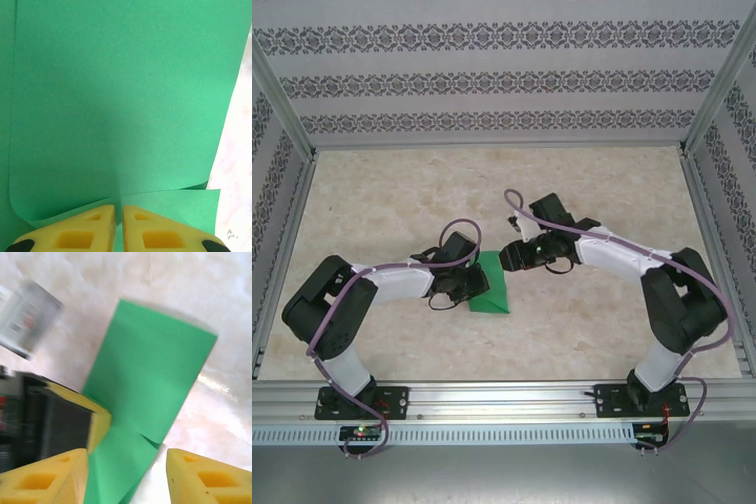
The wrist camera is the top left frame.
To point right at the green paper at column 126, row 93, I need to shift 0cm right and 5cm up.
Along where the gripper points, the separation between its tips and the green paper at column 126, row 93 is 1cm.
